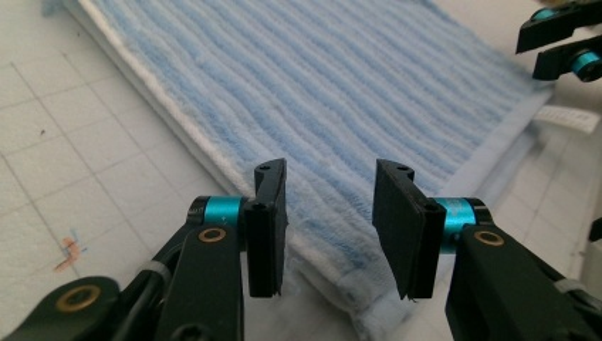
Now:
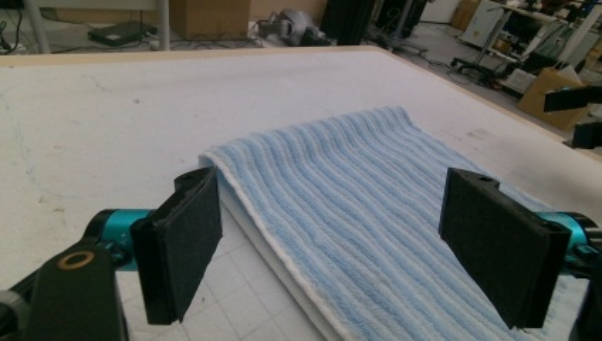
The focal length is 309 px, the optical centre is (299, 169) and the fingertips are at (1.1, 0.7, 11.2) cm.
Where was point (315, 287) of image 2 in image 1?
[182, 105]
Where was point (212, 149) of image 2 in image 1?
out of view
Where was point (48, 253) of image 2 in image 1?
out of view
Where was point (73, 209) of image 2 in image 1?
out of view
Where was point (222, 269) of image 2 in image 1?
[77, 100]
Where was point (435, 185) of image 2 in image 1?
[374, 21]
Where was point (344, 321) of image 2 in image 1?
[214, 140]
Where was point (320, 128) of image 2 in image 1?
out of view
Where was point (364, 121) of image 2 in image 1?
out of view
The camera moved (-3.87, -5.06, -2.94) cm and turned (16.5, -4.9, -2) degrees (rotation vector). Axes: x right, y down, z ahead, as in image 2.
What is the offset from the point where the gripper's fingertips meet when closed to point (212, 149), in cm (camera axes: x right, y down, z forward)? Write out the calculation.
In image 1: out of view, so can't triangulate
Depth: about 22.5 cm
Right of the camera = (x - centre x) * depth / focal length = (212 - 299) * 22.5 / 309 = -6.3 cm
Down from the camera = (y - centre y) * depth / focal length = (149 - 169) * 22.5 / 309 = -1.5 cm
From the fingertips = (right, down, depth) - fingertips = (-6.3, -1.5, 22.5) - (1.1, 0.7, 11.2) = (-7.4, -2.2, 11.3) cm
Between the fingers? no
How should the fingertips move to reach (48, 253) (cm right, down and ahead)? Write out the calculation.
In image 1: out of view, so can't triangulate
Depth: about 16.0 cm
Right of the camera: about -13.2 cm
Down from the camera: about 4.4 cm
From the fingertips = (right, down, depth) - fingertips = (-13.2, 4.4, 16.0) - (1.1, 0.7, 11.2) = (-14.3, 3.7, 4.8) cm
Between the fingers? no
